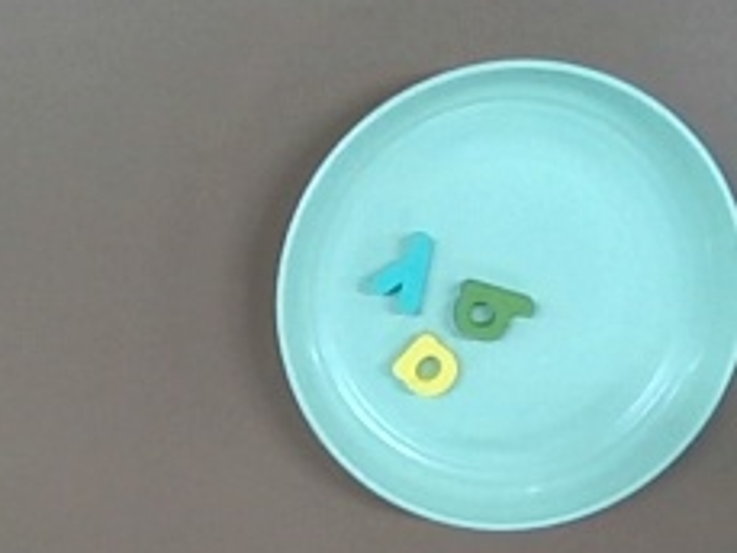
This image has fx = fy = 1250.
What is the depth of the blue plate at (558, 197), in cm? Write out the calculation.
Physical size ≈ 19.8 cm
Edges: (513, 62), (513, 528)
Size in pixels = 528 − 62 = 466 px
Distance from the camera = focal length × physical size ÷ size in pixels = 1250 × 19.8 ÷ 466 = 53.1 cm
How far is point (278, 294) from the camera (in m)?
0.517
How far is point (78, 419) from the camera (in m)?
0.558
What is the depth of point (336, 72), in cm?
51.7
